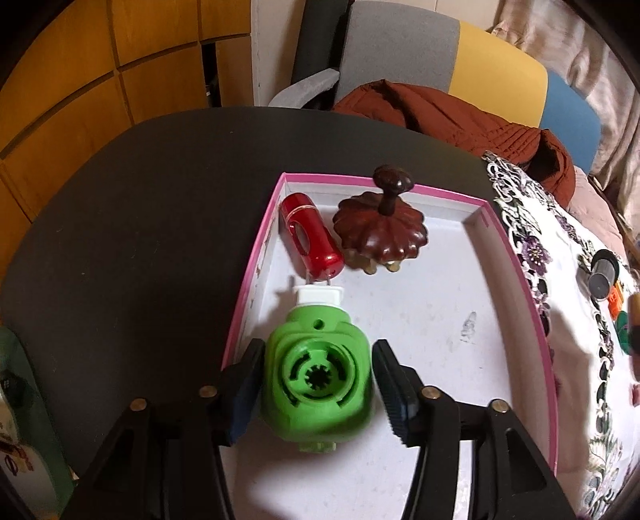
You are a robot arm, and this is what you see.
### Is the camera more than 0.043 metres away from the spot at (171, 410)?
yes

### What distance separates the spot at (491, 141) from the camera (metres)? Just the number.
0.450

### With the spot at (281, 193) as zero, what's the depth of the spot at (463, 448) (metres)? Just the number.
-0.079

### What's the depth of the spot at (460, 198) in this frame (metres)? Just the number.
0.185

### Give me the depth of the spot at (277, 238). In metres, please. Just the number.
0.179

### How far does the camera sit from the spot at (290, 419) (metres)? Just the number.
0.085

